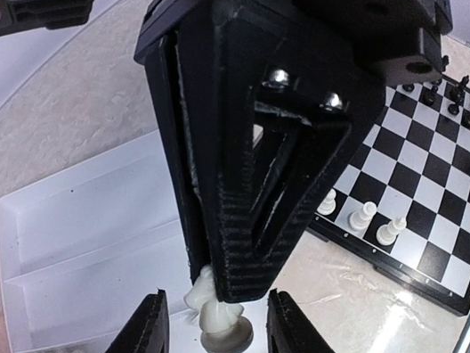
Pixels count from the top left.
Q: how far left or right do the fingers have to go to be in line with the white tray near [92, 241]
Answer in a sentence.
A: Compared with the fingertips, the white tray sits off to the side by 5.2 inches left.
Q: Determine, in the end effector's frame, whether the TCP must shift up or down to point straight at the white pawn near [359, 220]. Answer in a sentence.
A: For pointing at the white pawn near [359, 220], the required vertical shift in the end effector's frame is down.
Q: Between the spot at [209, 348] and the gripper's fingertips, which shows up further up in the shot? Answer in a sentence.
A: The gripper's fingertips are further up in the shot.
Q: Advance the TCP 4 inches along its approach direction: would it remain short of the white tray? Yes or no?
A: yes
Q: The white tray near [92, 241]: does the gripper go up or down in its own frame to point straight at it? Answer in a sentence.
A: In gripper coordinates, the vertical direction toward the white tray near [92, 241] is down.
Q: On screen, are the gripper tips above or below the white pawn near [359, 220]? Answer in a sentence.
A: In the image, the gripper tips are below the white pawn near [359, 220].
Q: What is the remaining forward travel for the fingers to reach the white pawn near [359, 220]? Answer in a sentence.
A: Moving straight along its axis, the tool tip reaches the level of the white pawn near [359, 220] after 5.5 inches.
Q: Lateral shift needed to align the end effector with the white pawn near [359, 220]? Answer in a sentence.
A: To be in line with the white pawn near [359, 220], the fingertips should slide 5.1 inches right.
